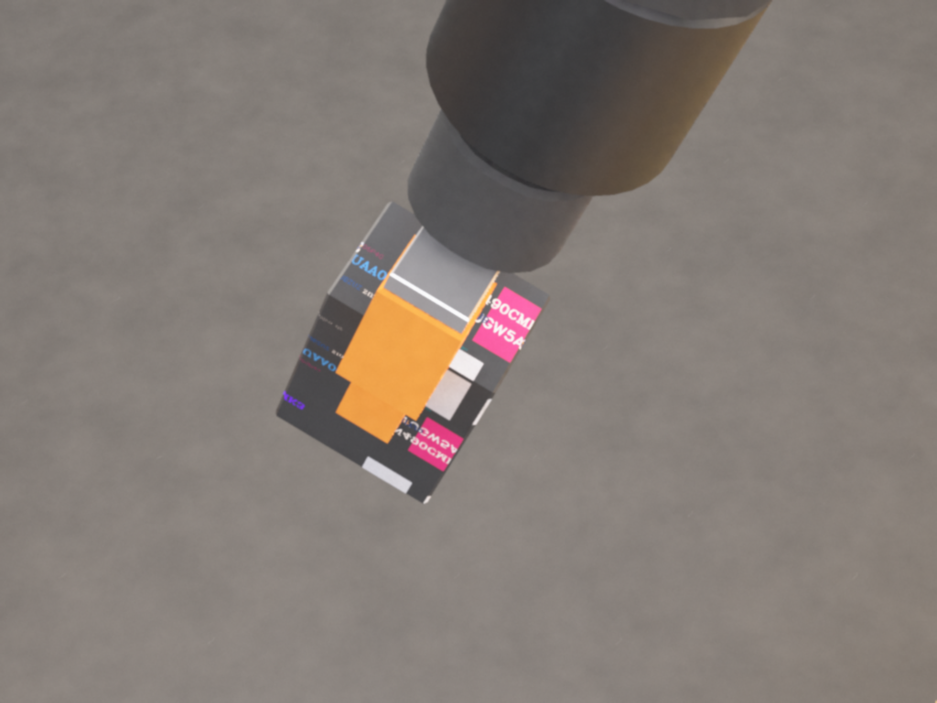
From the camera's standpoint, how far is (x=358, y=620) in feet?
5.677

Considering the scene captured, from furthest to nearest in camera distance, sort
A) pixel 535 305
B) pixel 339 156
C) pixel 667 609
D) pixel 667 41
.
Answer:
1. pixel 339 156
2. pixel 667 609
3. pixel 535 305
4. pixel 667 41

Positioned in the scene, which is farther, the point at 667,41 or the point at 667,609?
the point at 667,609

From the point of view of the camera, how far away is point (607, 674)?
168.6 centimetres

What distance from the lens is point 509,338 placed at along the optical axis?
1.747 ft

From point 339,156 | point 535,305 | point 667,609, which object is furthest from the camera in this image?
point 339,156

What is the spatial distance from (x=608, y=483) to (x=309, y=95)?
662 mm

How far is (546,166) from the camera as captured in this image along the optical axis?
1.482 ft

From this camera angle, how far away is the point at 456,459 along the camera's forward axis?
185.8cm

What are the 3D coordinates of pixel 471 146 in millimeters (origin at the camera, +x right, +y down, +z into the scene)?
(1, -48, 461)

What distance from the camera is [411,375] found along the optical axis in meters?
0.491

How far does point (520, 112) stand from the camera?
0.443 meters

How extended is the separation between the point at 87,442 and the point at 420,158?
1451mm

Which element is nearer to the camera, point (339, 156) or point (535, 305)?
point (535, 305)

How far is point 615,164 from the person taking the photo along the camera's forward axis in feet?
1.485

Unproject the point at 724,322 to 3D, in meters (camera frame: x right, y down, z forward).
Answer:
(0.257, -0.029, 1.978)

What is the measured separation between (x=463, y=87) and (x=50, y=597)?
138.3 cm

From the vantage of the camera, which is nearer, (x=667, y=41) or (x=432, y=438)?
(x=667, y=41)

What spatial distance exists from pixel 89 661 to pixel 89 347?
0.384m

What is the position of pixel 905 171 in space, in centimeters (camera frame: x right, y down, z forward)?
(47.4, -19.5, 213.3)

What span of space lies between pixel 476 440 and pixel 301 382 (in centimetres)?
131.6

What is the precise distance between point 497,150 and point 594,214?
164.9cm

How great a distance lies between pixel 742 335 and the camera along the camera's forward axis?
1.965 metres
